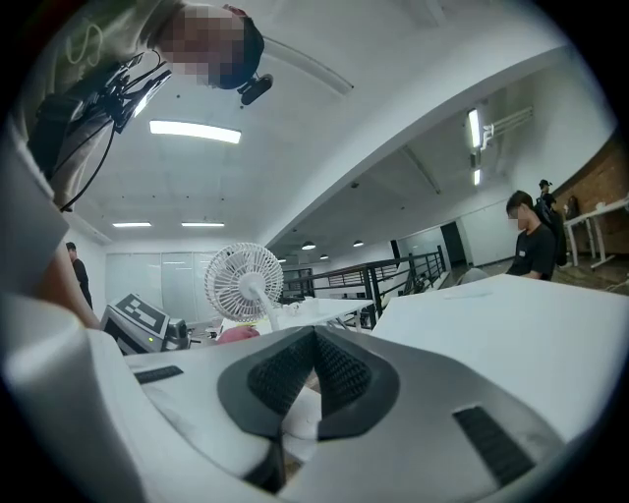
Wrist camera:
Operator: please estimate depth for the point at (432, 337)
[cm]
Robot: 24.7
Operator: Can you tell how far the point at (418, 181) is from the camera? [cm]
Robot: 386.6
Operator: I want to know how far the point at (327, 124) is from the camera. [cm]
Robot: 189.4
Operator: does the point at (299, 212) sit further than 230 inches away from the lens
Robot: No
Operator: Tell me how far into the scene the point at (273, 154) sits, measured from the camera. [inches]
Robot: 110.6
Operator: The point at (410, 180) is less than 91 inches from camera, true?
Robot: No
